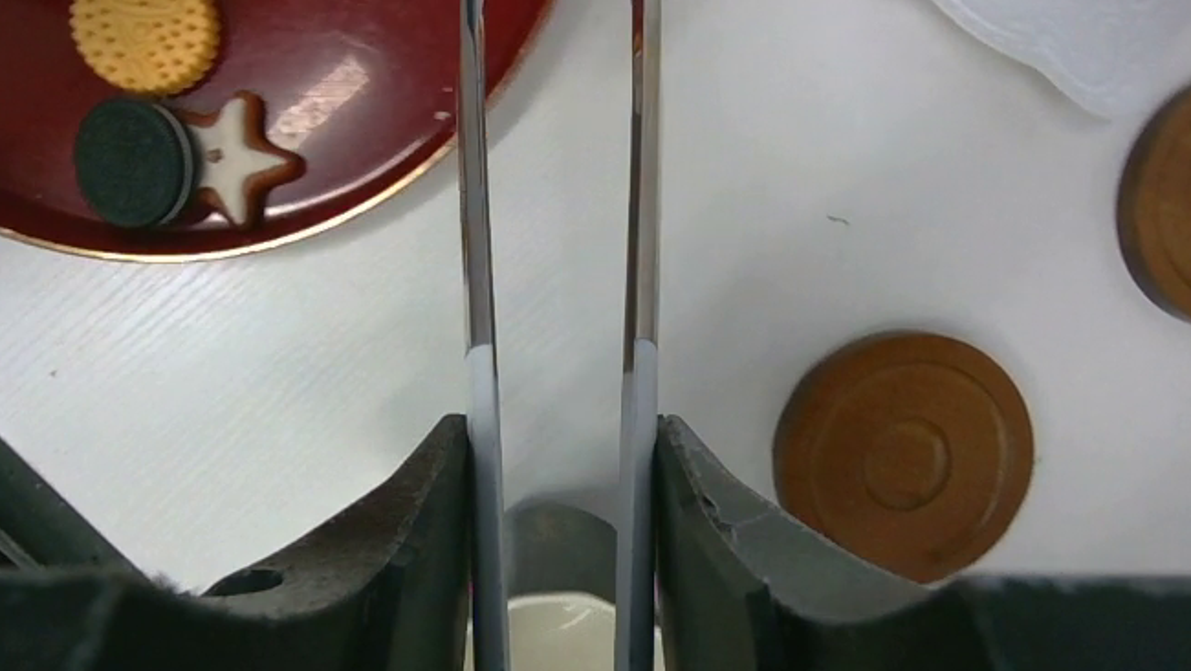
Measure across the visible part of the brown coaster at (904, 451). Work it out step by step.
Actual span ~ 10.8 cm
Edges: (796, 391), (1019, 503)
Span in the image = sqrt((1019 - 796)**2 + (503 - 391)**2) = 250 px
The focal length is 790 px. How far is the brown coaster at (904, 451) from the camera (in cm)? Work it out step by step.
Depth = focal length * actual span / span in the image = 790 * 10.8 / 250 = 34.1 cm
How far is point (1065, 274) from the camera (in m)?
0.331
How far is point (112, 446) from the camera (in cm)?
30.9
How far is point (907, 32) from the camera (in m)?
0.311
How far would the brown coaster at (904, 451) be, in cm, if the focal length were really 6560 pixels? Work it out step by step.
Depth = focal length * actual span / span in the image = 6560 * 10.8 / 250 = 283.4 cm
